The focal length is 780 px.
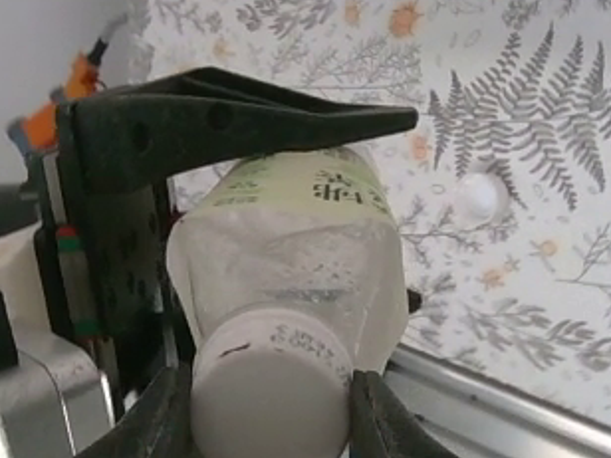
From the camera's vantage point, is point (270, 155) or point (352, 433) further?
point (270, 155)

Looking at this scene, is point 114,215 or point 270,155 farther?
point 270,155

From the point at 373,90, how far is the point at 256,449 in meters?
0.421

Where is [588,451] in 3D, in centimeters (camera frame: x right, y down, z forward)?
(16.1, 12.7, 44.0)

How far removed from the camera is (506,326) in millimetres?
472

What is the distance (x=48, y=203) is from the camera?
0.649 ft

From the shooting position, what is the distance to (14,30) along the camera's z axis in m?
0.739

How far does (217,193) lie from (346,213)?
3.6cm

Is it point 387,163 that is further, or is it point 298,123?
point 387,163

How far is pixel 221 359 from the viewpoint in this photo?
0.135m

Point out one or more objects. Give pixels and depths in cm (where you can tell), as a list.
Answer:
- white cap (264, 383): 13.5 cm
- slim clear bottle (292, 236)

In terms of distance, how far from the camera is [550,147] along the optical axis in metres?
0.443

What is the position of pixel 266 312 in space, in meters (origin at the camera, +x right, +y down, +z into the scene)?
(-0.007, 0.016, 0.147)

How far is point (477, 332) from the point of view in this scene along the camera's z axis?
1.599 ft

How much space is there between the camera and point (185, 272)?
183 mm

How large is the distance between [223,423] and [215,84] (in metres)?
0.149

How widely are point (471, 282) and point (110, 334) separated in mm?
321

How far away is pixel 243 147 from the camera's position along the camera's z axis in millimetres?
222
